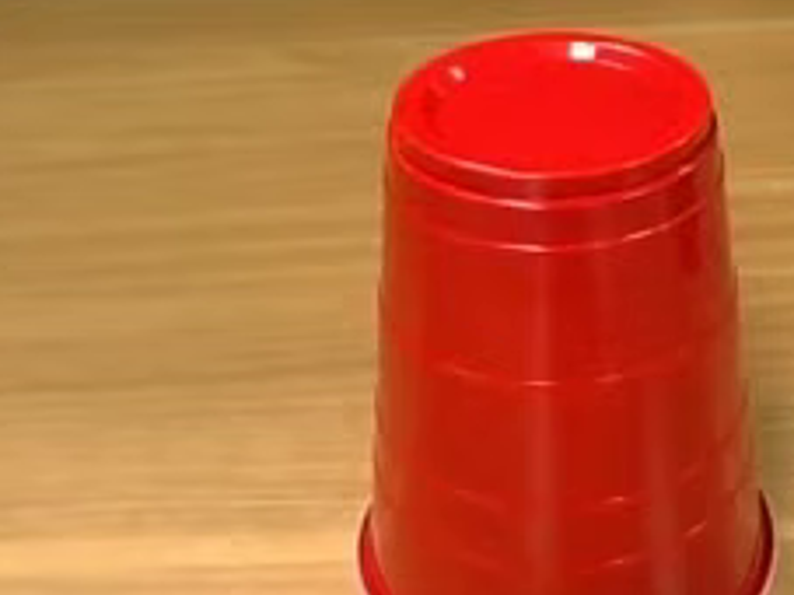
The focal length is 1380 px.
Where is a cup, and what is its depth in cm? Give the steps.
Position in the image: (561, 544)
Edge pixels: (379, 367), (739, 367)
Span in the image = 739 - 379 = 360 px
True span: about 7.1 cm
Distance from the camera = focal length * true span / span in the image = 1380 * 7.1 / 360 = 27.2 cm
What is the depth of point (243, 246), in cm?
42.9
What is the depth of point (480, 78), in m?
0.269
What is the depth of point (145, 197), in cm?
45.6
